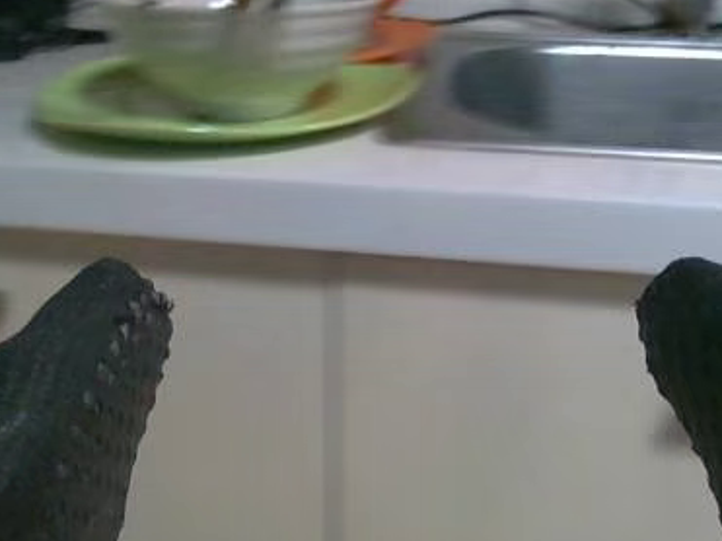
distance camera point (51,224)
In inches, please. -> 15.8 inches
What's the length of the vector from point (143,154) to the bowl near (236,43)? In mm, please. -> 76 millimetres
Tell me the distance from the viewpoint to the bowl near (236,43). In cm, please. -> 38.7 centimetres
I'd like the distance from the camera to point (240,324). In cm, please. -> 42.4 centimetres
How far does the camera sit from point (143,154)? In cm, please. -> 40.8 centimetres
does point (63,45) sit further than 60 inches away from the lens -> no
